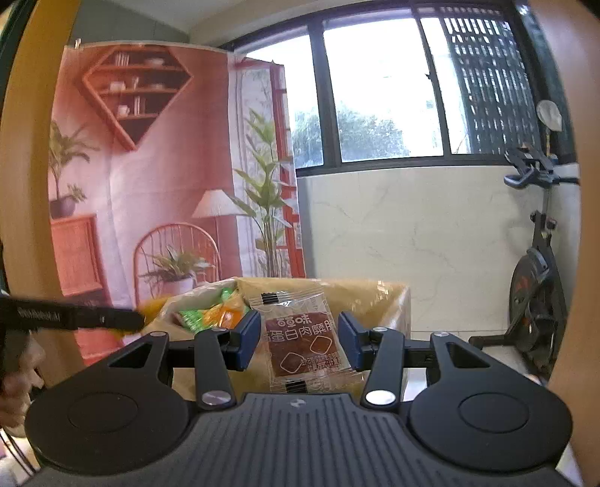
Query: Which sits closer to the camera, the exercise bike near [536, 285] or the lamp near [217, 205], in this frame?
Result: the exercise bike
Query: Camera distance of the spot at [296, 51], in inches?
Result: 66 in
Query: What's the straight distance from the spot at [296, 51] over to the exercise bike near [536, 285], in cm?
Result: 208 cm
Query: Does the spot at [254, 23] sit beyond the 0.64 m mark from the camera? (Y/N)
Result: Y
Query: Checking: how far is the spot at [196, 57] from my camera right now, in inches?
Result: 42 in
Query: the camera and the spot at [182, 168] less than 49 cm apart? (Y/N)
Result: N
